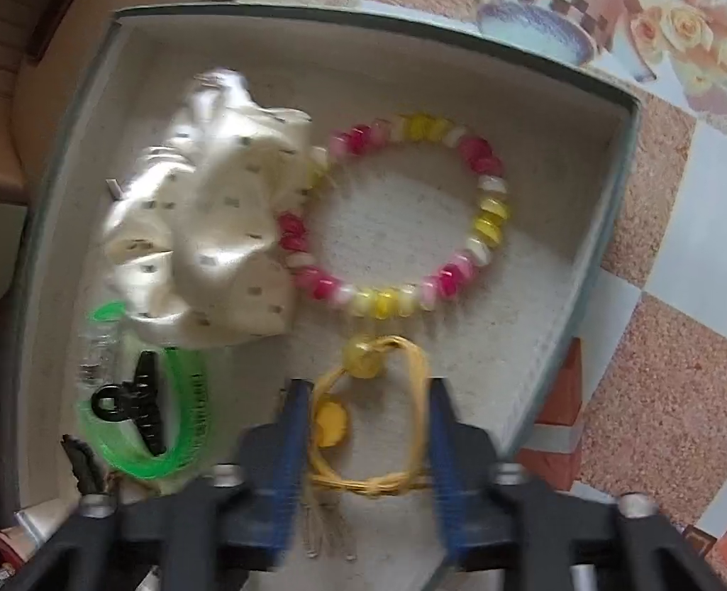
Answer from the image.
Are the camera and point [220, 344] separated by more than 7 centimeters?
Yep.
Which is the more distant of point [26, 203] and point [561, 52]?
Point [26, 203].
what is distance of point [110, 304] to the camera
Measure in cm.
16.3 centimeters.
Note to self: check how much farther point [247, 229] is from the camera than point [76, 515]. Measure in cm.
4.8 centimeters.
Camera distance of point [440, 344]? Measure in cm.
13.3 centimeters.
